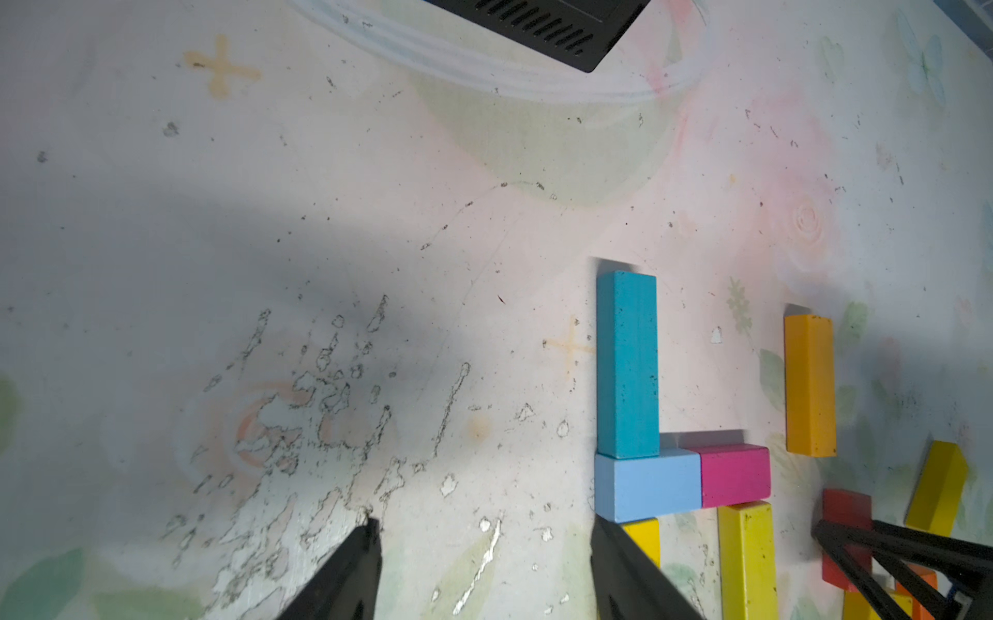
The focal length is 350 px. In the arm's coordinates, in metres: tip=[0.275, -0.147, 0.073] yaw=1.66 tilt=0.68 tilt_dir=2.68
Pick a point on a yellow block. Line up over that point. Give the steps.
Yellow block: pixel (812, 437)
Where the gripper would land: (433, 461)
Gap right in the picture ≈ 0.245 m
Gap up in the picture ≈ -0.008 m (measured parallel to the ground, though from here the point appears above the landing spot)
Picture right, in the arm's axes = (cos(yaw), sin(yaw)) = (cos(1.66), sin(1.66)) = (-0.089, 0.996)
Picture up, in the arm's axes = (-sin(yaw), cos(yaw)) = (-0.996, -0.089)
Move = gap right × picture right + gap up × picture up = 0.245 × (-0.089, 0.996) + (-0.008) × (-0.996, -0.089) = (-0.014, 0.245) m
New position = tip + move = (0.275, -0.147) + (-0.014, 0.245) = (0.261, 0.098) m
Length of the move = √((-0.014)² + 0.245²) = 0.245 m
Lined up before moving (within 0.02 m)? 0.245 ≥ 0.02, so no
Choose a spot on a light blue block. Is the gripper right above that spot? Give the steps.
Light blue block: pixel (649, 487)
Where the gripper would land: (433, 461)
Gap right in the picture ≈ 0.106 m
Gap up in the picture ≈ -0.019 m
Picture right, in the arm's axes = (cos(yaw), sin(yaw)) = (cos(1.66), sin(1.66)) = (-0.089, 0.996)
Picture up, in the arm's axes = (-sin(yaw), cos(yaw)) = (-0.996, -0.089)
Move = gap right × picture right + gap up × picture up = 0.106 × (-0.089, 0.996) + (-0.019) × (-0.996, -0.089) = (0.009, 0.107) m
New position = tip + move = (0.275, -0.147) + (0.009, 0.107) = (0.284, -0.040) m
Length of the move = √(0.009² + 0.107²) = 0.107 m
Lined up (within 0.02 m)? 0.107 ≥ 0.02, so no
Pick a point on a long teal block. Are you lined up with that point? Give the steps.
Long teal block: pixel (626, 291)
Where the gripper would land: (433, 461)
Gap right in the picture ≈ 0.095 m
Gap up in the picture ≈ 0.073 m
Picture right, in the arm's axes = (cos(yaw), sin(yaw)) = (cos(1.66), sin(1.66)) = (-0.089, 0.996)
Picture up, in the arm's axes = (-sin(yaw), cos(yaw)) = (-0.996, -0.089)
Move = gap right × picture right + gap up × picture up = 0.095 × (-0.089, 0.996) + 0.073 × (-0.996, -0.089) = (-0.081, 0.088) m
New position = tip + move = (0.275, -0.147) + (-0.081, 0.088) = (0.194, -0.059) m
Length of the move = √((-0.081)² + 0.088²) = 0.120 m
Lined up (within 0.02 m)? 0.120 ≥ 0.02, so no
